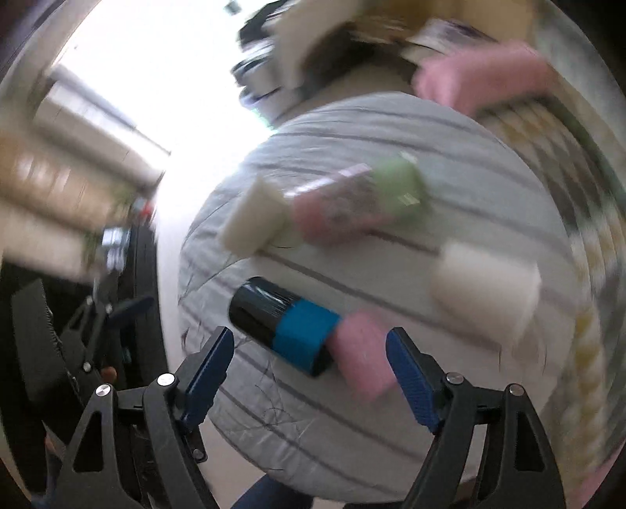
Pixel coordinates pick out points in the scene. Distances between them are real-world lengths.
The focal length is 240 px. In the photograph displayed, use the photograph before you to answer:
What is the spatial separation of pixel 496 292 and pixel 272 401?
25.1 centimetres

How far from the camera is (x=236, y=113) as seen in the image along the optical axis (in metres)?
1.727

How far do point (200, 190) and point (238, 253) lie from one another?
160.1cm

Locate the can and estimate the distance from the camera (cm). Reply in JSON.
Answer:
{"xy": [360, 204], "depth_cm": 20.7}

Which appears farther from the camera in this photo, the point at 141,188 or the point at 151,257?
the point at 141,188

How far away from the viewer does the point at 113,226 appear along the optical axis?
58.41 inches

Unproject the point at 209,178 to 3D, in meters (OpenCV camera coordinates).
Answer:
(-0.735, -0.663, 1.592)

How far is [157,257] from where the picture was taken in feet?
5.377

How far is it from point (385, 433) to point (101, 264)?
6.818 feet

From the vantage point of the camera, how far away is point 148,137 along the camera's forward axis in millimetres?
1839

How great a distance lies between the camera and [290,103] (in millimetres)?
1399

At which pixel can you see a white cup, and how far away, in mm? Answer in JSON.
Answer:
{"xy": [254, 221], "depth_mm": 264}

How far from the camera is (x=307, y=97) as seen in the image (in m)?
1.395

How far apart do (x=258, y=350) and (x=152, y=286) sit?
1.622 meters

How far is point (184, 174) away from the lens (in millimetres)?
1791

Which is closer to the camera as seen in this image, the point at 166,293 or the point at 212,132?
the point at 166,293

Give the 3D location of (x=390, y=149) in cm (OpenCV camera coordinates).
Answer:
(10.2, -14.9, 26.5)

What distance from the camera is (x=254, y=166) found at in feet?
1.169

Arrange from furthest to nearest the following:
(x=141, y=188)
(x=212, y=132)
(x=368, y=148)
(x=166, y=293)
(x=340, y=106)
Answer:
(x=141, y=188), (x=212, y=132), (x=166, y=293), (x=340, y=106), (x=368, y=148)
